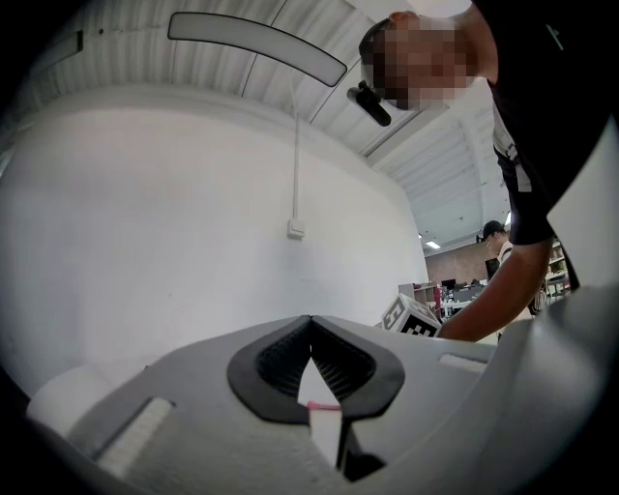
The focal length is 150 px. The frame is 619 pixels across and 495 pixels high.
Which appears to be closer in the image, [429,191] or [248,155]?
[248,155]

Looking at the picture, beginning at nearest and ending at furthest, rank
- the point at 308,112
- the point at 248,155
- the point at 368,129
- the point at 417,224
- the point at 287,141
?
the point at 248,155
the point at 287,141
the point at 308,112
the point at 368,129
the point at 417,224

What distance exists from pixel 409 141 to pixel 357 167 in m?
0.769

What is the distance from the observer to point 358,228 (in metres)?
1.140

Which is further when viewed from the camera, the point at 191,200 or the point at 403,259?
the point at 403,259

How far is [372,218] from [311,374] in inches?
51.01

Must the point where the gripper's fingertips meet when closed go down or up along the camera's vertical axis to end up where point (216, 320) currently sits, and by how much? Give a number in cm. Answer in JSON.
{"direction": "down", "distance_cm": 25.1}

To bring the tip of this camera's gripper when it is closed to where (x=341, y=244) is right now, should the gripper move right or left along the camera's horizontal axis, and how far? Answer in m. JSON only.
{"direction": "right", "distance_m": 0.207}

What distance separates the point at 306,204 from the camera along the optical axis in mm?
928

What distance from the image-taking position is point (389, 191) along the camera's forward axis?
5.962 ft

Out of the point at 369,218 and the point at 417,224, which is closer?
the point at 369,218

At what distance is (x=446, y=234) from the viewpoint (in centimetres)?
406.6

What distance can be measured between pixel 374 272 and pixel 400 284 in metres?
0.408

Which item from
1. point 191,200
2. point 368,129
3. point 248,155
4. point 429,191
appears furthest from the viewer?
point 429,191

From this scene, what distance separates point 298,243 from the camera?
80.9 centimetres

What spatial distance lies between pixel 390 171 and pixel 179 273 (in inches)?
105.25

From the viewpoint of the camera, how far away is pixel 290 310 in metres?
0.663

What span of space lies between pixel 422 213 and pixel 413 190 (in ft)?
3.446

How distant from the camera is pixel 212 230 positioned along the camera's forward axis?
59.0 centimetres

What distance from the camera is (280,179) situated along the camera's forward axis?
883mm

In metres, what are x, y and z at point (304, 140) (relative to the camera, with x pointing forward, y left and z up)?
(1.173, 0.059, 0.965)

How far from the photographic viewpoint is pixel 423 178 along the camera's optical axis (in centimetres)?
203.9

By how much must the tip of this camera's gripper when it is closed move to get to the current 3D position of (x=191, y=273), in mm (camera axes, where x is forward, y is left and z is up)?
(387, 494, -61)

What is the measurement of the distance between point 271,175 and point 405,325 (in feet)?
3.164

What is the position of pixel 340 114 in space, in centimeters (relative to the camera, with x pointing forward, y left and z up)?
(124.7, -32.8, 141.7)

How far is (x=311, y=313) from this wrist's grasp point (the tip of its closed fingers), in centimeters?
67.0

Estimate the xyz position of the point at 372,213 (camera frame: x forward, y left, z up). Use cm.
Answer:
(135.4, -61.3, 31.7)
